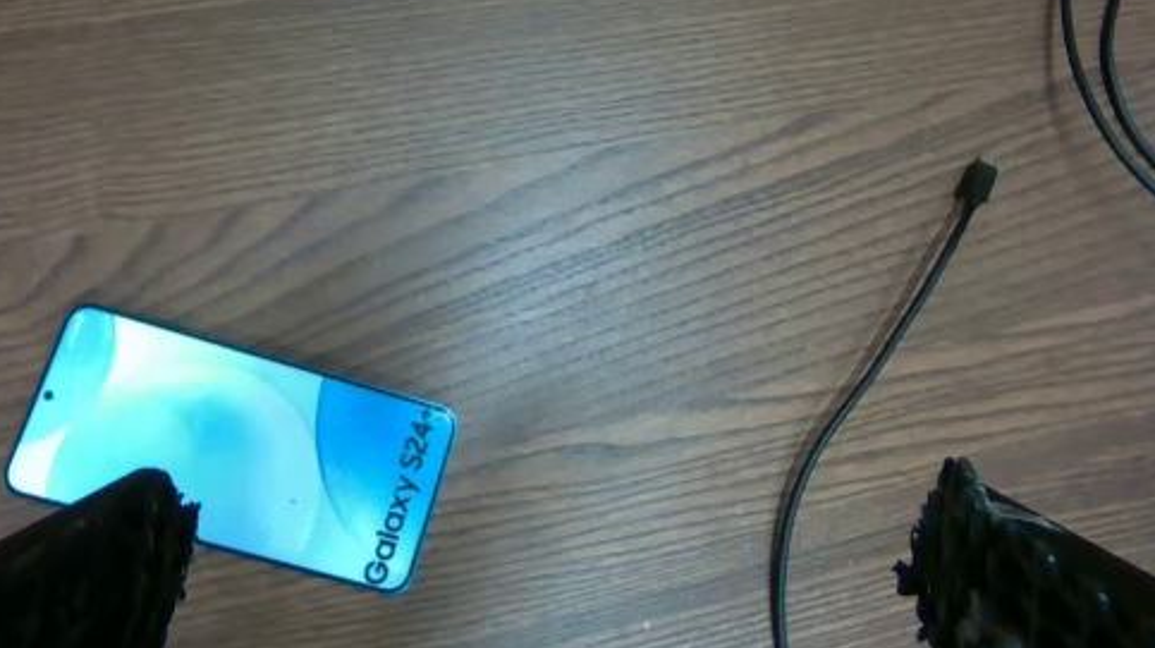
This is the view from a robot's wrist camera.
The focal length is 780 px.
What width must the gripper clear to close on the phone? [millimetres] 72mm
Give the true size of the phone along its longest axis. [millimetres] 157mm
